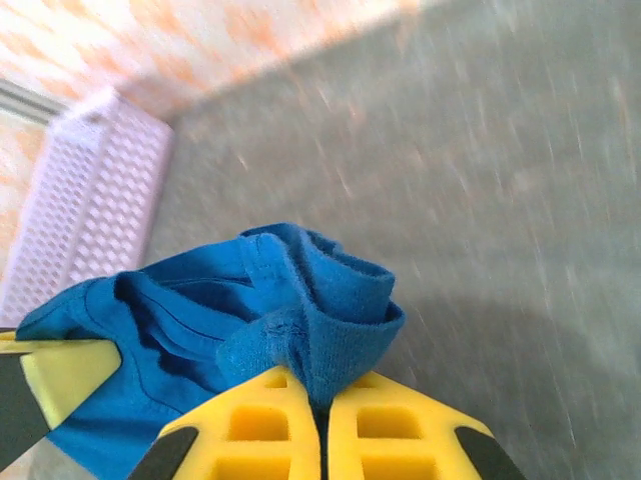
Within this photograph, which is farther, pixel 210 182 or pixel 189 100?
pixel 189 100

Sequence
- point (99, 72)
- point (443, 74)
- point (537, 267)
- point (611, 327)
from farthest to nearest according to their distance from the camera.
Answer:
point (99, 72)
point (443, 74)
point (537, 267)
point (611, 327)

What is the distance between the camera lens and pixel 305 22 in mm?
357

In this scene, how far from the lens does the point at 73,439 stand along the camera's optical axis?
0.606 ft

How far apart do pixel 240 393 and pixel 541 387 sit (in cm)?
17.0

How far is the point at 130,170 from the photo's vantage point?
45.2cm

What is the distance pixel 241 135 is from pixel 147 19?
5.79 inches

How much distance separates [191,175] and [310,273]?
0.40m

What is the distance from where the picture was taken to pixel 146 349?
18.5 cm

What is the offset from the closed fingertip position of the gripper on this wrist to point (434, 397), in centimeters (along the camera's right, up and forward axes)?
(6.1, -5.5, 12.5)

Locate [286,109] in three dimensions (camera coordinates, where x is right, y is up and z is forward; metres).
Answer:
(-0.035, 0.120, 0.367)

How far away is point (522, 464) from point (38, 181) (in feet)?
2.20

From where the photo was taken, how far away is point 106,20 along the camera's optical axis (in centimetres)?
40.0

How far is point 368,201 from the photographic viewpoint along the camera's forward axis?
280mm

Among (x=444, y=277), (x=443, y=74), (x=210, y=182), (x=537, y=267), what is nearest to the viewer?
(x=537, y=267)

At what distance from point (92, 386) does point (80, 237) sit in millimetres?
292

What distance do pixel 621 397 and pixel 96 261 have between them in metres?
0.47

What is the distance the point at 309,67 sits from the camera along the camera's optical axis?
0.36m

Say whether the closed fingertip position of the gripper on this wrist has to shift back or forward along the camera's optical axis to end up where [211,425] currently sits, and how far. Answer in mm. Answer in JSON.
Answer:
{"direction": "back", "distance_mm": 29}

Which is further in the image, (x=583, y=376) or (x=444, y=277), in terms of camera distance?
(x=444, y=277)

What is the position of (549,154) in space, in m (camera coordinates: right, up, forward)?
(0.121, 0.045, 0.210)

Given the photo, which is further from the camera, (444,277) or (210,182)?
(210,182)

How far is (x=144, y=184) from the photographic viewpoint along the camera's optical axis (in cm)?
47.3

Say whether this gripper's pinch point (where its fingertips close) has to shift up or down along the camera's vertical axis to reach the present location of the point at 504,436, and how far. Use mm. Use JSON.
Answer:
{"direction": "down", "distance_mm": 64}

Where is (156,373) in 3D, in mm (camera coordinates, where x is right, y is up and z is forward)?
(-80, -65, 185)

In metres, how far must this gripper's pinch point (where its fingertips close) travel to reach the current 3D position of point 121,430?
0.14

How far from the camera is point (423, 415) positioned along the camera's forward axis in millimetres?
67
